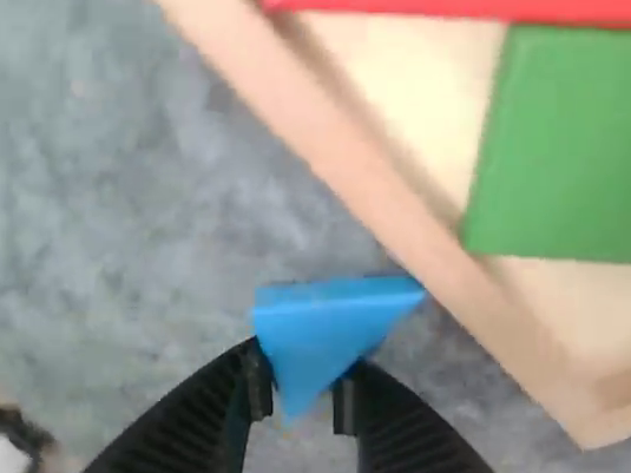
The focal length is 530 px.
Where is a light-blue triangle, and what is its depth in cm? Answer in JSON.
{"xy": [315, 327], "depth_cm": 10.8}
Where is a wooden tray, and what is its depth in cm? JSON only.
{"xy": [378, 98], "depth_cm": 8.9}
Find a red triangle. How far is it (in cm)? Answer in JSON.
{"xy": [611, 6], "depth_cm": 7.1}
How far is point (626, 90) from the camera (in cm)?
7.4
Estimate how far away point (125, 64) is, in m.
0.092
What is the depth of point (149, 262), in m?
0.113
